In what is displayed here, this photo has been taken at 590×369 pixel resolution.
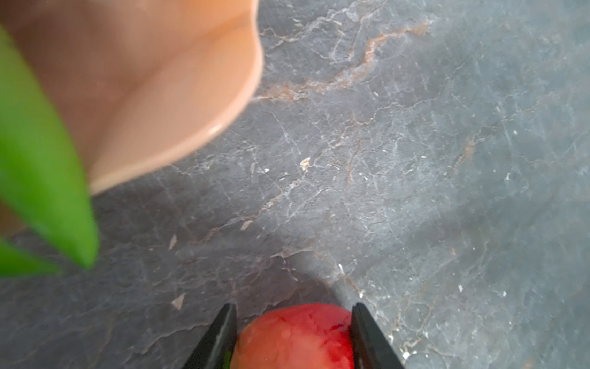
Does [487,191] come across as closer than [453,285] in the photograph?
No

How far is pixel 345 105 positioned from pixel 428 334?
0.490 ft

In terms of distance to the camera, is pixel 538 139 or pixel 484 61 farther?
pixel 538 139

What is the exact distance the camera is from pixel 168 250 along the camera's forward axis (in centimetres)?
10.2

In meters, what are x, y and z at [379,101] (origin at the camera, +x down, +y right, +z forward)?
(-0.054, 0.058, 0.165)

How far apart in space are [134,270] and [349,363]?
0.089 m

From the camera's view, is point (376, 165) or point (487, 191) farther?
point (487, 191)

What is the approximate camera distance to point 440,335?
0.158m

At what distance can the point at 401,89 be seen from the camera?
17.5cm

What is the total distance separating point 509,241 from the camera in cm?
20.3

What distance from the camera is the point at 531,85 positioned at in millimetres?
258

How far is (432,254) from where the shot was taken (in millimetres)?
165

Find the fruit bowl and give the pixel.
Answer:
(183, 103)

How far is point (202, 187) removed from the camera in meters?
0.111

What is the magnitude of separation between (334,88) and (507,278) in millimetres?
202

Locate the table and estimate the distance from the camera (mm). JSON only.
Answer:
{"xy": [422, 165], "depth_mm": 173}

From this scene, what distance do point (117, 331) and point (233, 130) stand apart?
3.72 inches

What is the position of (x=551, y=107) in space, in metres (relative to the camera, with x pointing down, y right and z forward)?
(-0.080, 0.286, 0.269)

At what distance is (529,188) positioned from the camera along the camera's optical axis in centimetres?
22.7

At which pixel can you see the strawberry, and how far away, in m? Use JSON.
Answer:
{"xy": [293, 353], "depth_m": 0.067}
